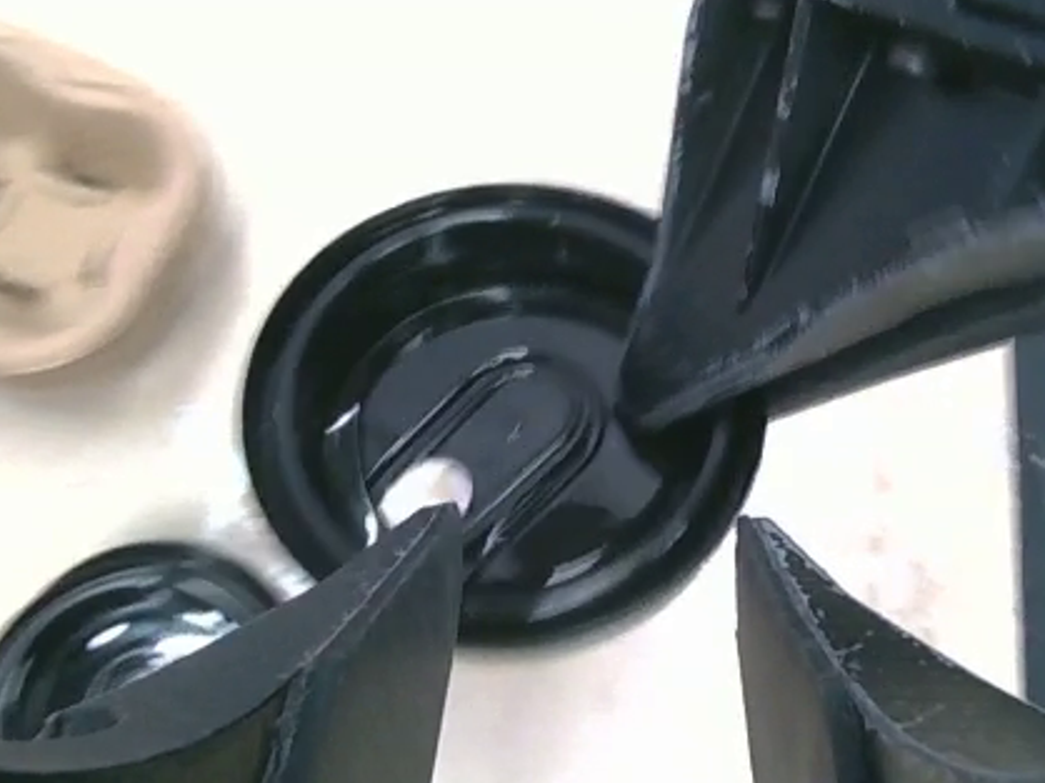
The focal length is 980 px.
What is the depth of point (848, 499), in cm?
39.7
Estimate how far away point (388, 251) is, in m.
0.174
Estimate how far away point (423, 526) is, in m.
0.132
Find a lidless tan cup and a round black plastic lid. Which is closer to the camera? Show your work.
Lidless tan cup: pixel (18, 191), depth ≈ 33.5 cm
Round black plastic lid: pixel (451, 331), depth ≈ 18.4 cm
Comparison: 18.4 < 33.5
Closer: round black plastic lid
